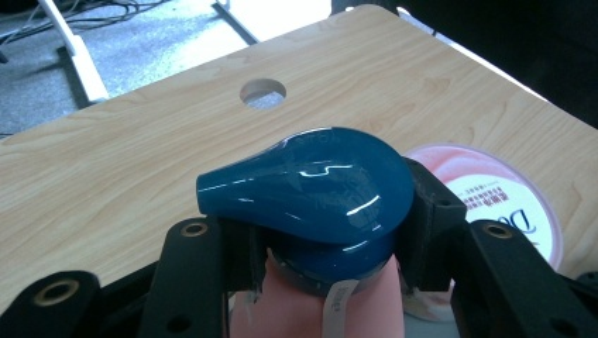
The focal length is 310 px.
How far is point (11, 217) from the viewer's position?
0.779 feet

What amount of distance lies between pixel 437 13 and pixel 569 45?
0.454m

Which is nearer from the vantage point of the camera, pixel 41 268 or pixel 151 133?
pixel 41 268

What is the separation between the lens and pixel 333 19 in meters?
0.426

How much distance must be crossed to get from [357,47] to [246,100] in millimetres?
165

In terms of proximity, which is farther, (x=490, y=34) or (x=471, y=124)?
(x=490, y=34)

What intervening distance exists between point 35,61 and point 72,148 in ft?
4.879

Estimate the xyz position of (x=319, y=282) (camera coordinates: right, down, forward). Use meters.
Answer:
(0.005, 0.028, 0.075)

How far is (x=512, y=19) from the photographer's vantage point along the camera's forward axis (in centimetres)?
101.1

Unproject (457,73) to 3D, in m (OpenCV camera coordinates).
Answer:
(0.187, -0.113, 0.360)

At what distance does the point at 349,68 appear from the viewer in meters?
0.361

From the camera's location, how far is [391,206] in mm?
70

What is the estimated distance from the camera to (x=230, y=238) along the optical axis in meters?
0.076

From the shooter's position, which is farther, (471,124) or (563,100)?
(563,100)

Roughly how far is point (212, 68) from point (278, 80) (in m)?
0.081

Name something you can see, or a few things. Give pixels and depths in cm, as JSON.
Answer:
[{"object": "printed white lid", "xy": [494, 196], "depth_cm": 17.4}]

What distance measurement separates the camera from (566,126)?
0.314 metres

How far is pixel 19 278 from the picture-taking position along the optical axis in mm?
211
